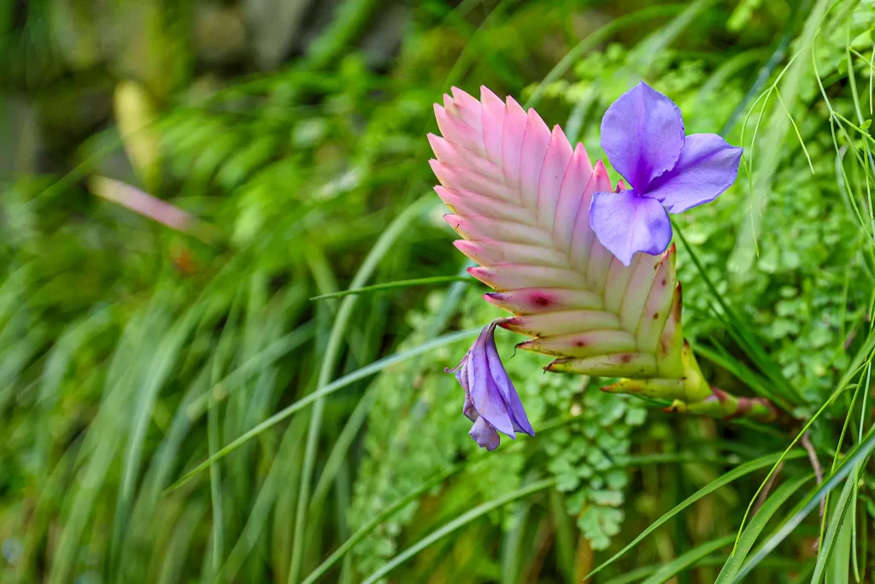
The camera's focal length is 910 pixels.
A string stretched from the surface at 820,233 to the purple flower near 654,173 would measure 133 mm.
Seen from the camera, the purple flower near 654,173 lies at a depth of 270 mm.
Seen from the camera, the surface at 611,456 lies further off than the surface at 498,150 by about 102 mm.
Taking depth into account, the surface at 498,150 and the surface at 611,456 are 160 mm apart.
